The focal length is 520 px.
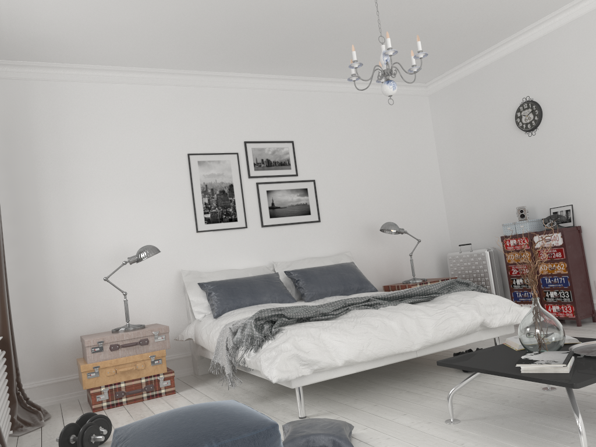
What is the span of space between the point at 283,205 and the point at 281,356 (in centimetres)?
291

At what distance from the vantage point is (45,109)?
4722mm

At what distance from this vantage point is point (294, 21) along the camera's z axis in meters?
4.53

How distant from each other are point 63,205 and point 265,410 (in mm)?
2692

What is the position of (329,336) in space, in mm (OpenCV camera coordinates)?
(189, 685, 3140)

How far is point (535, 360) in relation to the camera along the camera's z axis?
7.57 ft

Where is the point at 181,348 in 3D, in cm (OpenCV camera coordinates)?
(-113, 121, 498)

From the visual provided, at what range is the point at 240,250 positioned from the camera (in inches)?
212

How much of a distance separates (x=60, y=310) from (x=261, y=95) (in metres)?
3.00

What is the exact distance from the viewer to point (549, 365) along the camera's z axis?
2221mm

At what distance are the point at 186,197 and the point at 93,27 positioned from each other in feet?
5.75

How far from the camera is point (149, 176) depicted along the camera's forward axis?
506 centimetres

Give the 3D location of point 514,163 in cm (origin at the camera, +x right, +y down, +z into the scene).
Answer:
(239, -66, 568)

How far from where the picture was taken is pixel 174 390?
13.8ft

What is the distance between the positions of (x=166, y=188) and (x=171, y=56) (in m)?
1.26

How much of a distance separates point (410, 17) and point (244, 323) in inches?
124

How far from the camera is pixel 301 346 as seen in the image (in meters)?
3.04

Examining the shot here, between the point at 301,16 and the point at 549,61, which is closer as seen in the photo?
the point at 301,16

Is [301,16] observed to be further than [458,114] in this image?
No

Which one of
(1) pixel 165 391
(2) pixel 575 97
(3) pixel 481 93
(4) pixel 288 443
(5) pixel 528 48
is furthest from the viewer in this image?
(3) pixel 481 93

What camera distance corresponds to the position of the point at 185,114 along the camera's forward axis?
17.4 feet

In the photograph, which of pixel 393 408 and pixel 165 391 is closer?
pixel 393 408

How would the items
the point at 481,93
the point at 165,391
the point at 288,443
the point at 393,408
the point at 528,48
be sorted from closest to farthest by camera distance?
1. the point at 288,443
2. the point at 393,408
3. the point at 165,391
4. the point at 528,48
5. the point at 481,93
